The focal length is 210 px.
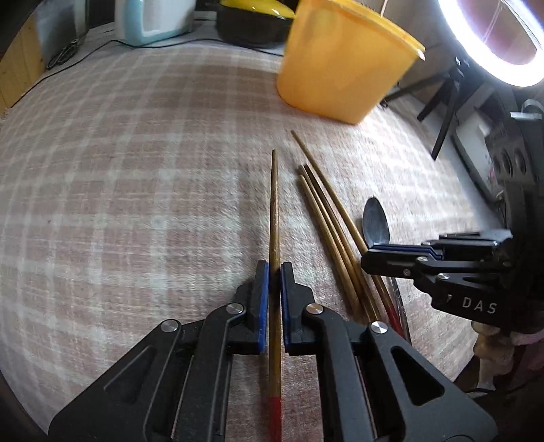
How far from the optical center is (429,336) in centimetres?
14.1

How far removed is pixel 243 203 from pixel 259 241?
0.030 meters

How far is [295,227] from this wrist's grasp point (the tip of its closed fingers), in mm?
37

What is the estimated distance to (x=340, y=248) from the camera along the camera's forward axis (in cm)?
15.0

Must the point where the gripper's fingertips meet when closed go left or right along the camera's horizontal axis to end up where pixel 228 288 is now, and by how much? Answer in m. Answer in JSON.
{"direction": "left", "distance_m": 0.027}

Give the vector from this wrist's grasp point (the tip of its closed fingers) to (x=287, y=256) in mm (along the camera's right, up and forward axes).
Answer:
(10, 7, 10)

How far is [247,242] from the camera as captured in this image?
137 millimetres

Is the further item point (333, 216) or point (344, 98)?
point (344, 98)

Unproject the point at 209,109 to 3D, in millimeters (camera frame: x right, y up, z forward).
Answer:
(-63, 103, 180)

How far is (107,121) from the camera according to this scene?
0.468ft

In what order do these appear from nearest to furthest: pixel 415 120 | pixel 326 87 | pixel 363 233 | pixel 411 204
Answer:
1. pixel 363 233
2. pixel 326 87
3. pixel 411 204
4. pixel 415 120

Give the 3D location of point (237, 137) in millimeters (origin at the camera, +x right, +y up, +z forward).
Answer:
(-31, 68, 173)

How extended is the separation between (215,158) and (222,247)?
2.84 inches

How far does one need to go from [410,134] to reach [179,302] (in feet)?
1.344

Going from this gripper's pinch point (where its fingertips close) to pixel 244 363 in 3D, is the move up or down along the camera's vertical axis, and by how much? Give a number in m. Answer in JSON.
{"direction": "down", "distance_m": 0.055}

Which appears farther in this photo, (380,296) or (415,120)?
(415,120)

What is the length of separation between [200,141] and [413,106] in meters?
0.536

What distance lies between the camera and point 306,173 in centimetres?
17.4

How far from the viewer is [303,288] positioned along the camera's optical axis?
0.094m

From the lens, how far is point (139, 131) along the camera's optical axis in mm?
149

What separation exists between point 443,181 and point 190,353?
40.5 centimetres

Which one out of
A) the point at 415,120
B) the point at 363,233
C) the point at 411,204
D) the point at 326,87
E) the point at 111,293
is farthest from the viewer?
the point at 415,120

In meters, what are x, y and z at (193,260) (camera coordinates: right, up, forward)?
(-0.049, -0.028, 0.121)

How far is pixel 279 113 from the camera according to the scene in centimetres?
20.4

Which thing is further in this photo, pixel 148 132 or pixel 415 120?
pixel 415 120

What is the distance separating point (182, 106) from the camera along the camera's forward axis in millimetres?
174

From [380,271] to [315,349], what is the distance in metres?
0.087
